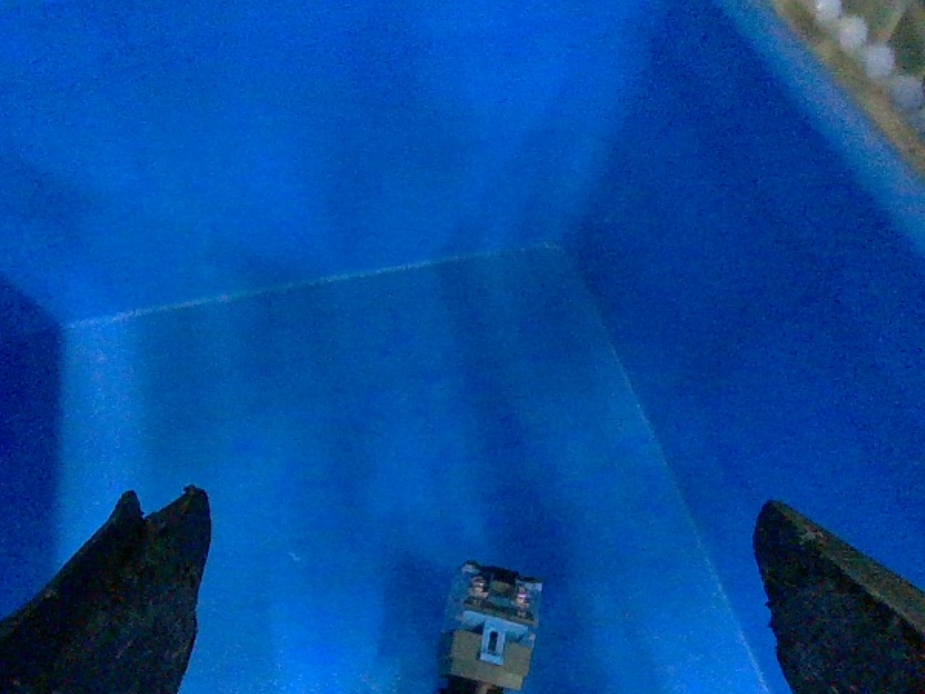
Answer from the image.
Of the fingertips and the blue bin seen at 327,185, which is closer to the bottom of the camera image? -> The fingertips are closer to the bottom edge than the blue bin seen at 327,185.
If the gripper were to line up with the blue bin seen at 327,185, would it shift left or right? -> Left, no doubt.
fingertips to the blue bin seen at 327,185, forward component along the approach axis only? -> That'd be 21.9 centimetres.
